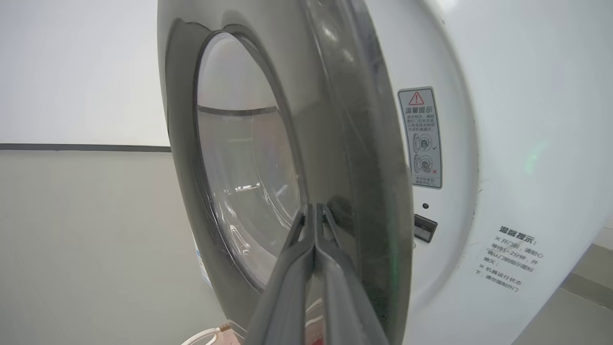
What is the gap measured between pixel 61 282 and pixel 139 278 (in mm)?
195

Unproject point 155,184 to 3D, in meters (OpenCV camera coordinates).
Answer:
(-0.664, 0.063, 1.049)

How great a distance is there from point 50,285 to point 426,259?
0.896m

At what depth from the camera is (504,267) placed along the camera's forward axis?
155mm

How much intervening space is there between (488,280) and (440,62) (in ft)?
0.526

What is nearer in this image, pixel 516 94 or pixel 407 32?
pixel 516 94

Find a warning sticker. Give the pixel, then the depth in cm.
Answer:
(420, 137), 18.7 cm

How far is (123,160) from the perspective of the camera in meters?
1.193

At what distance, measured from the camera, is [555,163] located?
0.410 ft

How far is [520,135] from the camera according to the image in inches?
5.23

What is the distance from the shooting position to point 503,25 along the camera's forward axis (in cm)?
12.5

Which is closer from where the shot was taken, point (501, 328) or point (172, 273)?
point (501, 328)

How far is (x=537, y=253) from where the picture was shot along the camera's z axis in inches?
5.53

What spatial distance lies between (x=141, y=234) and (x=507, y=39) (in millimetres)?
991

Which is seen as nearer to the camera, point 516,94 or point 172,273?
point 516,94

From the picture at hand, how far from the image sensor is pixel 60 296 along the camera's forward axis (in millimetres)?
569

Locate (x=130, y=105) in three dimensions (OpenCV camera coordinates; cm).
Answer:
(-84.4, -32.1, 112.8)

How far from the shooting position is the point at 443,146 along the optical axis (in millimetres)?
176
